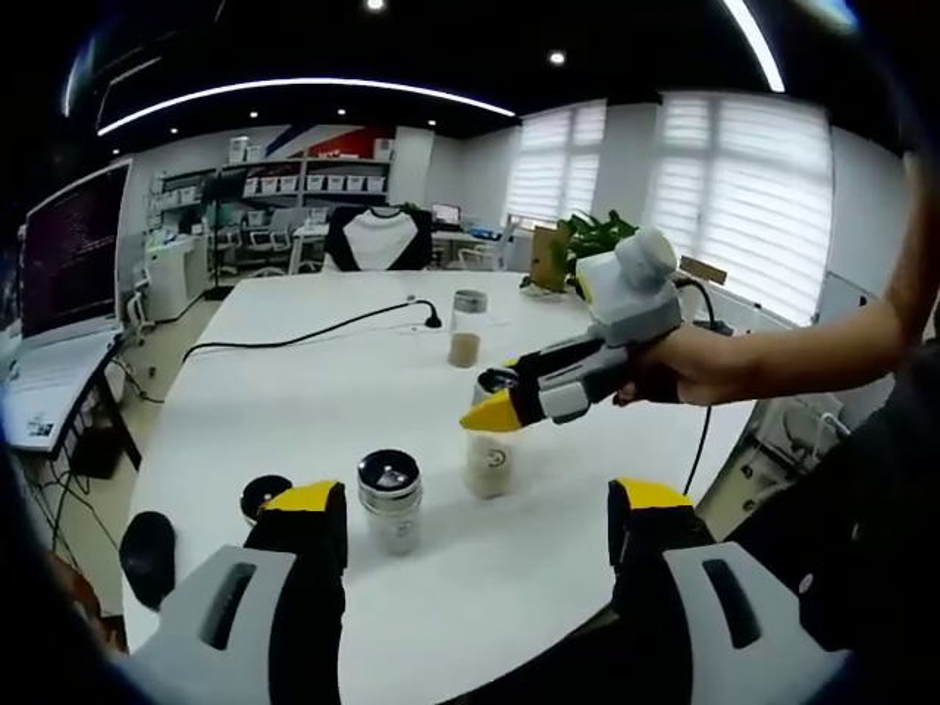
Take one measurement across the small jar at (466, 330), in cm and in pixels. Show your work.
Real size ≈ 12.8 cm
Endpoints: (461, 365), (472, 290)
Apparent size = √((472 − 461)² + (365 − 290)²) = 76 px
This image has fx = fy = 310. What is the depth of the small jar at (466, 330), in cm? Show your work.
Depth = focal length × real size ÷ apparent size = 310 × 12.8 ÷ 76 = 52.2 cm
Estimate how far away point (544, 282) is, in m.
1.20
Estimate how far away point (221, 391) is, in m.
0.33
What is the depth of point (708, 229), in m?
1.78
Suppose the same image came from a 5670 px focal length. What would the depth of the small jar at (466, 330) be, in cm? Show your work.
Depth = focal length × real size ÷ apparent size = 5670 × 12.8 ÷ 76 = 954.9 cm
